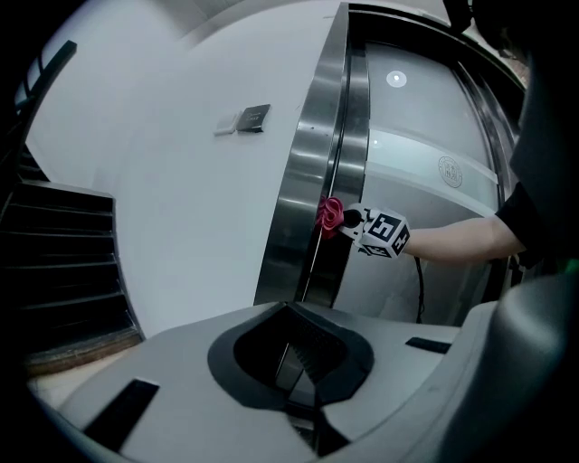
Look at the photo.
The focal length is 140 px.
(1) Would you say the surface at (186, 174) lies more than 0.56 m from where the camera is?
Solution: no
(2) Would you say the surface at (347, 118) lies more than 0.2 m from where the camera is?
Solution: yes
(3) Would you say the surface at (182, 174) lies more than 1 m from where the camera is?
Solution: no
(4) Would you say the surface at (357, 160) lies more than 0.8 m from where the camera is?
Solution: no
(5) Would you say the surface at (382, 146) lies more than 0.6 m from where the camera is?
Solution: no
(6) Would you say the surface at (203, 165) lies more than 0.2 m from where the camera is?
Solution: yes
